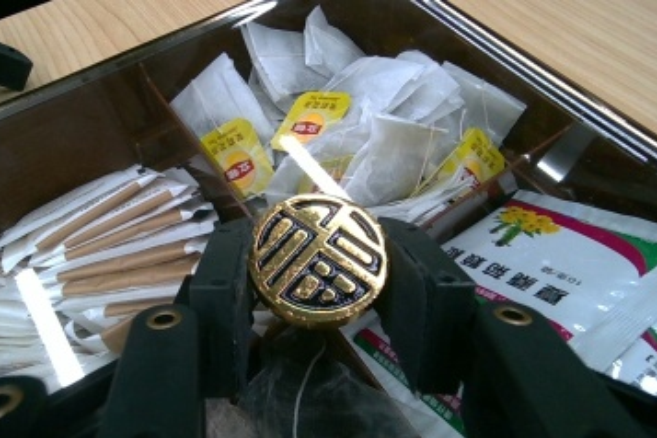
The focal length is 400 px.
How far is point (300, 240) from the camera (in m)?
0.092
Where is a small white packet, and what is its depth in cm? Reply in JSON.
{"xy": [291, 78], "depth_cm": 17.6}
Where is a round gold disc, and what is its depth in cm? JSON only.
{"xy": [317, 253], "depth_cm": 9.0}
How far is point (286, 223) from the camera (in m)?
0.095
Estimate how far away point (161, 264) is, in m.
0.134
